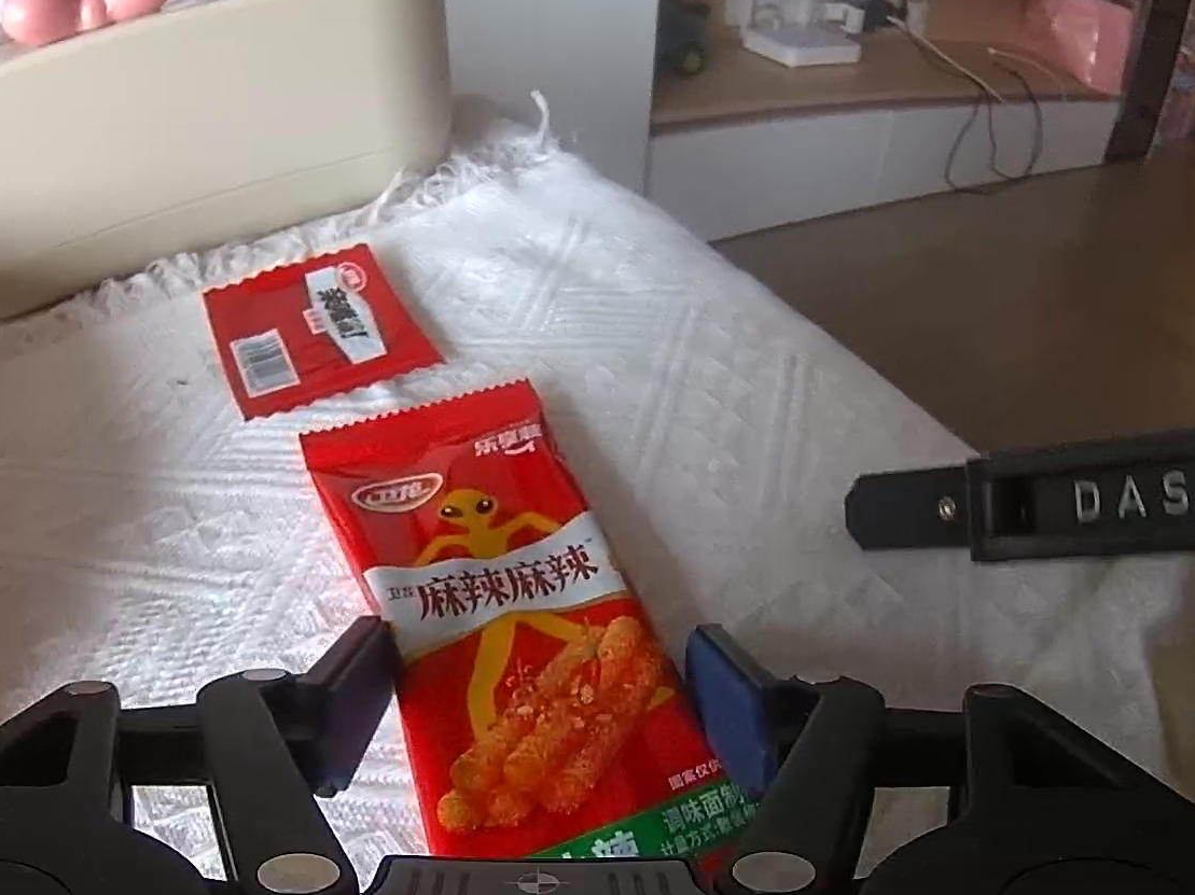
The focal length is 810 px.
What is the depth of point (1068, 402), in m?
1.09
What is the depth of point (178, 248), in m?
0.28
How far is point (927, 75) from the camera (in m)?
1.40
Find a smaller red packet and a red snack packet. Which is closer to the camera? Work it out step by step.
Smaller red packet: at (314, 329), depth ≈ 24.4 cm
Red snack packet: at (553, 738), depth ≈ 14.0 cm
Compare the depths: 14.0 < 24.4
Answer: red snack packet
